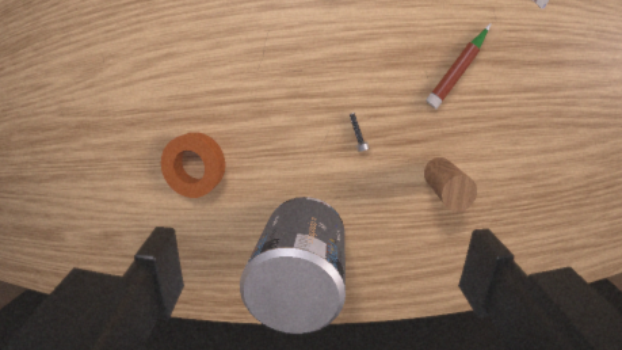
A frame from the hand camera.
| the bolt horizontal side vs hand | Right |
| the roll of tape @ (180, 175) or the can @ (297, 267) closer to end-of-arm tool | The can |
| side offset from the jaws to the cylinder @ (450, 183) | 10.3 centimeters right |
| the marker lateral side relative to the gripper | Right |
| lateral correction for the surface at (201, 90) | Left |
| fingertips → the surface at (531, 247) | 31.7 centimeters |
